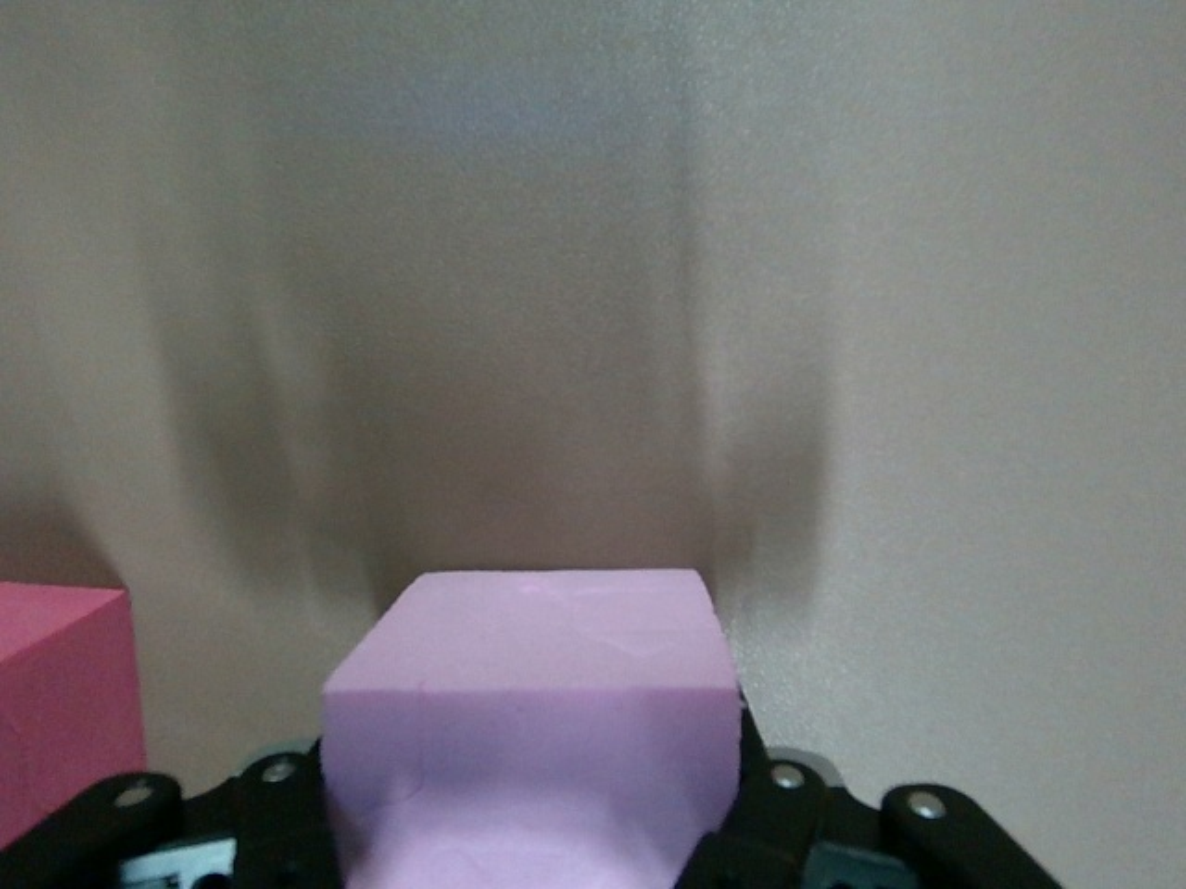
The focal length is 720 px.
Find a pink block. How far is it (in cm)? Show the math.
Location: (532, 726)
Edge pixels: (325, 729), (738, 729)
Size in pixels = 738 - 325 = 413 px
Real size ≈ 6.1 cm
Depth = focal length × real size / size in pixels = 720 × 6.1 / 413 = 10.6 cm
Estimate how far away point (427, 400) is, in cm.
15.8
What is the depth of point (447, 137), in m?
0.15
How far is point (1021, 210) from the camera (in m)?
0.14
